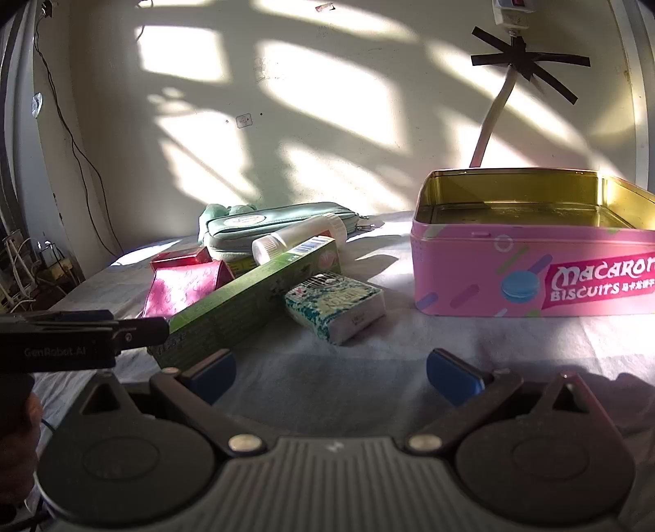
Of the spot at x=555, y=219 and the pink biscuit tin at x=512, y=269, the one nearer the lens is the pink biscuit tin at x=512, y=269.
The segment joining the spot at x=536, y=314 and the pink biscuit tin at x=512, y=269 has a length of 4.4 cm.
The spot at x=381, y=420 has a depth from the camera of 15.4 cm.
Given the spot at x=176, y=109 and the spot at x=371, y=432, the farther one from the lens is the spot at x=176, y=109.
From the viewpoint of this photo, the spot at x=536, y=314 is 19.1 cm away.
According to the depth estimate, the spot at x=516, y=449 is 4.5 cm from the camera.
